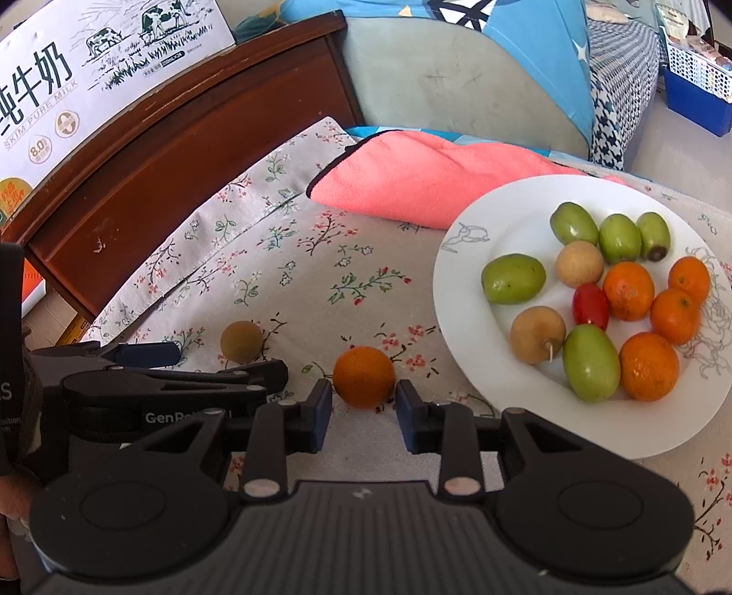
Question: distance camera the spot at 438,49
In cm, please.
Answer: 29 centimetres.

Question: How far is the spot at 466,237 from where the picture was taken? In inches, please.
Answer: 8 inches.

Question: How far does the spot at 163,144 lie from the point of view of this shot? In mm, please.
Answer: 285 millimetres.

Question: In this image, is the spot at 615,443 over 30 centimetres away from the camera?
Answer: No.

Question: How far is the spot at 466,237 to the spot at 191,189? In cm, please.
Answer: 30 centimetres.

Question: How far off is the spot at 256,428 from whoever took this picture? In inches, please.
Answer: 3 inches.

